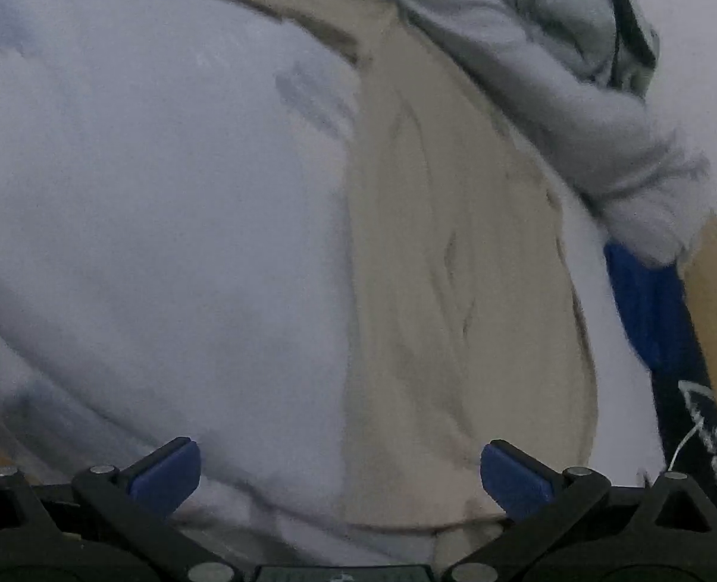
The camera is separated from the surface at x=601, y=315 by 0.642 metres.
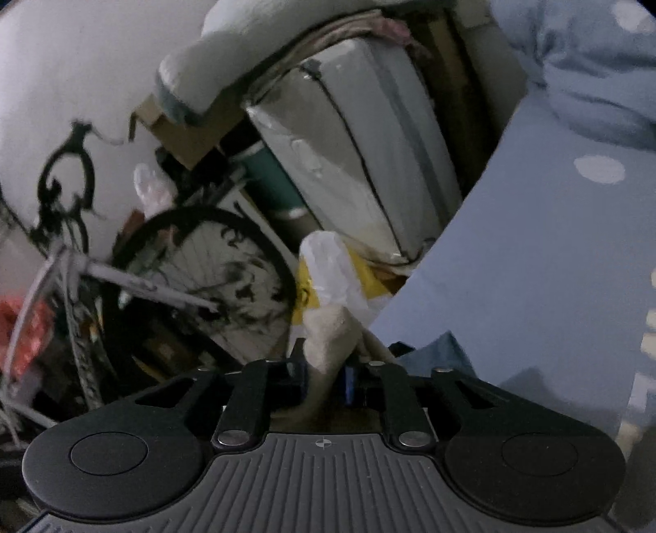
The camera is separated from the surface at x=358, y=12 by 0.499 metres.
